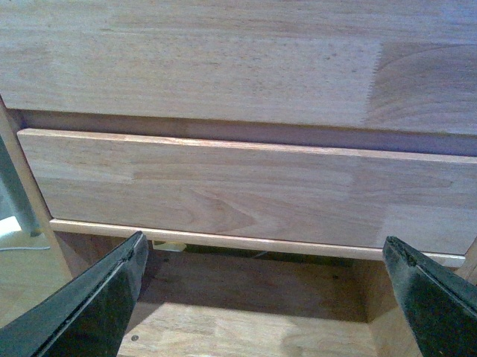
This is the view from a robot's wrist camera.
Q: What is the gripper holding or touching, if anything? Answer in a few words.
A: Nothing that can be seen
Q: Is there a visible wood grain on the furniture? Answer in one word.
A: Yes
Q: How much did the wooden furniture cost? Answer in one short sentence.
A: The photo doesn't show what the furniture cost, so I can't tell.
Q: gap between jaw tips and the drawer fronts at pixel x=224, y=187?
A: About 22.4 centimetres
